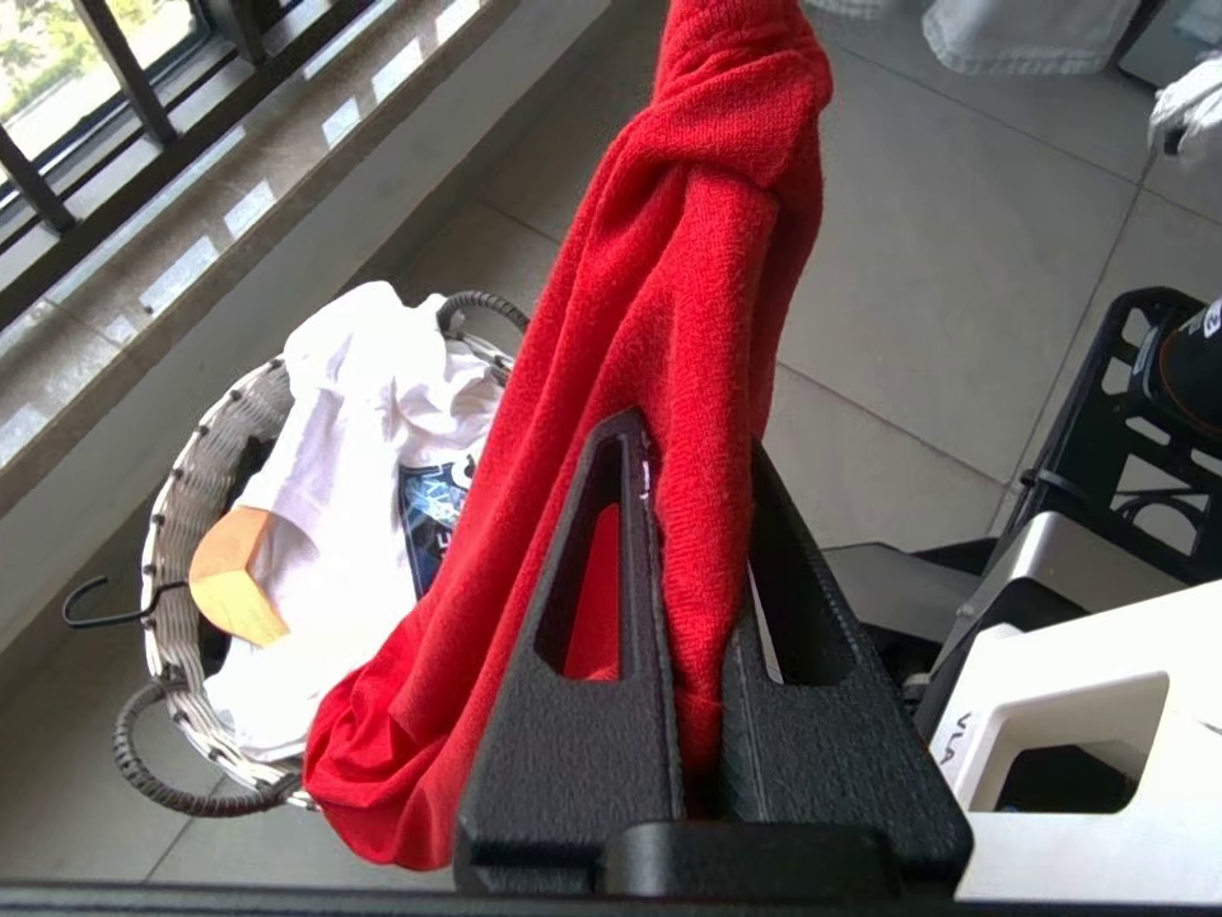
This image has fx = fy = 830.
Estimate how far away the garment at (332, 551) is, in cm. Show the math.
Real size ≈ 36.9 cm
Edge pixels: (263, 760), (414, 308)
Size in the image = √((414 − 263)² + (760 − 308)²) = 477 px
Depth = focal length × real size / size in the image = 830 × 36.9 / 477 = 64.2 cm
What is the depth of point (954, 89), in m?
1.348
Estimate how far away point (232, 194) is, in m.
0.847
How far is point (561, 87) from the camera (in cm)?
127.0
